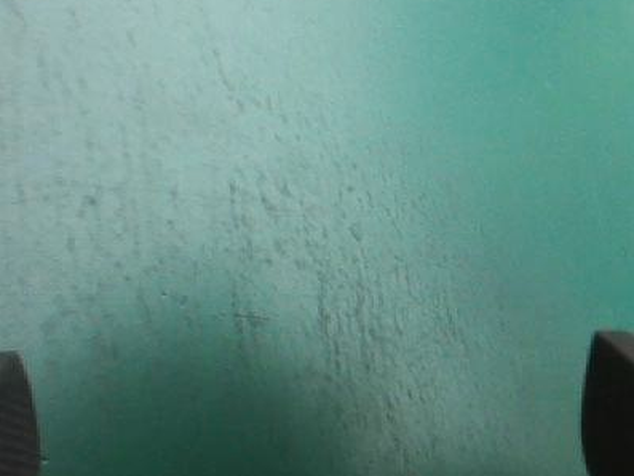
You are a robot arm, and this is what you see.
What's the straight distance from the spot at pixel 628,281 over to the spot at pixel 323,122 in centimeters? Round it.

Around 33 cm.

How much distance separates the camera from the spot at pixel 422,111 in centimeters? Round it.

Around 51 cm.

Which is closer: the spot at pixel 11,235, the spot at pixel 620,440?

The spot at pixel 620,440.

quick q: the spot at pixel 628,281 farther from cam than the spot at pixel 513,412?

Yes.

